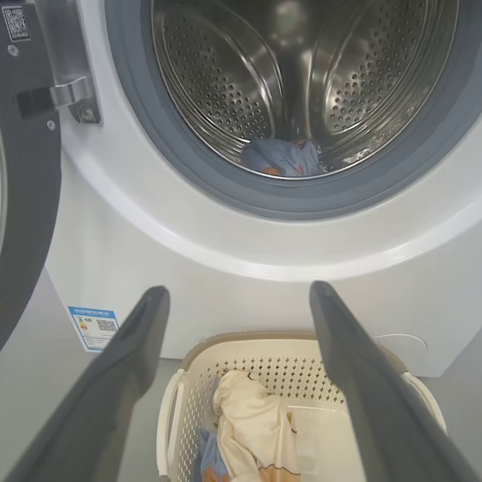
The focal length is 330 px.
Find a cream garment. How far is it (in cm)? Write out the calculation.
Location: (256, 436)
Edge pixels: (218, 430), (290, 423)
Size in the image = sqrt((290 - 218)^2 + (430 - 423)^2) = 72 px
Actual size: about 8.3 cm
Distance = focal length * actual size / size in the image = 330 * 8.3 / 72 = 38.0 cm
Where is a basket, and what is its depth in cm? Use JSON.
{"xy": [277, 355], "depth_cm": 44.9}
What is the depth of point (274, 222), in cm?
36.6
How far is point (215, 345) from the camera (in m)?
0.417
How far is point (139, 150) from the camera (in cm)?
31.9
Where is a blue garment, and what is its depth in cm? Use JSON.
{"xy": [280, 154], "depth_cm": 47.5}
